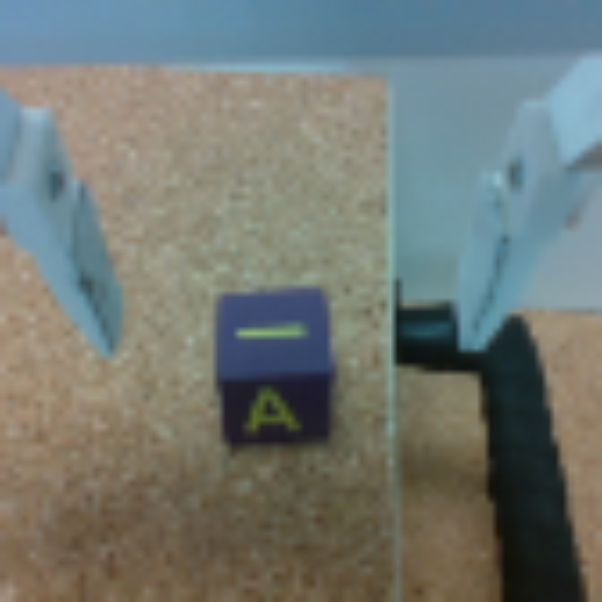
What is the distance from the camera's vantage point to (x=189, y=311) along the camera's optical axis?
0.934 feet

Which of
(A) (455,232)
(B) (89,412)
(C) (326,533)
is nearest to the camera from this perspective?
(C) (326,533)

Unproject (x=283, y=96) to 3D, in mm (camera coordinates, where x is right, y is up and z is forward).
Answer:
(-13, 106, 388)

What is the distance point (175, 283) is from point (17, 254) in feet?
0.22

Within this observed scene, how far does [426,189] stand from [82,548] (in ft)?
1.29

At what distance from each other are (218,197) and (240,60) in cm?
19.4

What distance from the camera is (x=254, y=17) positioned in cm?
47.9

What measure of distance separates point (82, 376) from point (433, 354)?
17.0 cm

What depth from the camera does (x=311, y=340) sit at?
0.739ft

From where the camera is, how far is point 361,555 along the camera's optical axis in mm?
218

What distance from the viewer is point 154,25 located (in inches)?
18.77

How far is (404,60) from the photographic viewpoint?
1.665 ft

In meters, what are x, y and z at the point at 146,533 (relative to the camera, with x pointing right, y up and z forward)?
(-0.047, -0.068, 0.223)

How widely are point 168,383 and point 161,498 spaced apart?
0.04m

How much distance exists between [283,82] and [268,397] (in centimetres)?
22.6

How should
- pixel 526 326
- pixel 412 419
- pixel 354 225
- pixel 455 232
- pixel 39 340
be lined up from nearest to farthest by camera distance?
pixel 39 340, pixel 354 225, pixel 526 326, pixel 412 419, pixel 455 232

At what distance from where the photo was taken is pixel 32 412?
253mm

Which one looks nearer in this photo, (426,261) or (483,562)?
(483,562)

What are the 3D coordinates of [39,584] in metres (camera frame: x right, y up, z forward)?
(-0.075, -0.079, 0.213)

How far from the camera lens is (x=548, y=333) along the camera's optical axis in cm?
55.0

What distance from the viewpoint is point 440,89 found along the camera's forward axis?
0.52 m

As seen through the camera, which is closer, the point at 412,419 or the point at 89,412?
the point at 89,412

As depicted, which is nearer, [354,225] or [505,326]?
[354,225]
